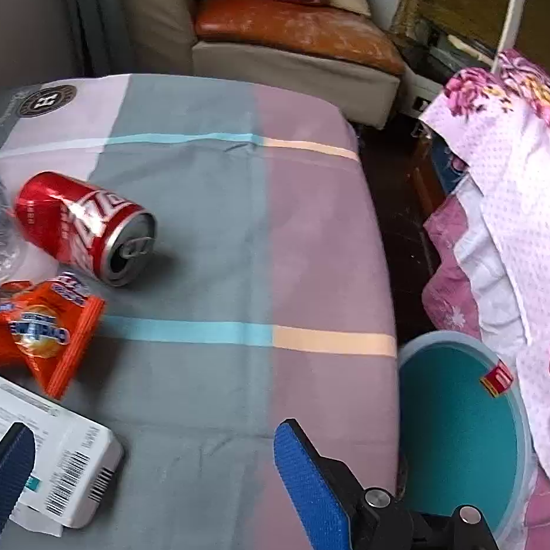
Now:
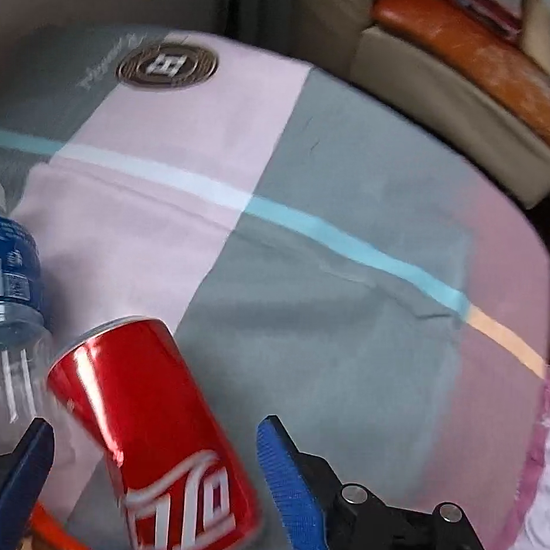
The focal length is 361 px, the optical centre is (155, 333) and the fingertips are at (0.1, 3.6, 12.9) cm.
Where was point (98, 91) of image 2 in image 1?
[8, 125]
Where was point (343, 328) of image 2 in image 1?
[175, 167]
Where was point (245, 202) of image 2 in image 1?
[105, 141]
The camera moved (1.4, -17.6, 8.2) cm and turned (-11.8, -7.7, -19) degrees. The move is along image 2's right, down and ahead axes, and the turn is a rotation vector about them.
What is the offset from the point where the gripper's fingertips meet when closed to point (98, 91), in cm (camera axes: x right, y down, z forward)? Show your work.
Match in image 1: (8, 125)
Lens distortion: too large to triangulate
Depth ≈ 23.3 cm
Right of the camera ≈ -4.5 cm
Down from the camera ≈ -18.9 cm
From the fingertips = (right, down, depth) − fingertips = (-4.5, -18.9, 23.3) − (0.1, 3.6, 12.9) = (-4.6, -22.5, 10.4) cm
Between the fingers? no
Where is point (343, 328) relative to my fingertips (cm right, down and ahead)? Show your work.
Match in image 1: (175, 167)
Lens distortion: too large to triangulate
Depth ≈ 16.5 cm
Right of the camera ≈ 9.5 cm
Down from the camera ≈ -0.3 cm
From the fingertips = (right, down, depth) − fingertips = (9.5, -0.3, 16.5) − (0.1, 3.6, 12.9) = (9.4, -3.9, 3.6) cm
Between the fingers? no
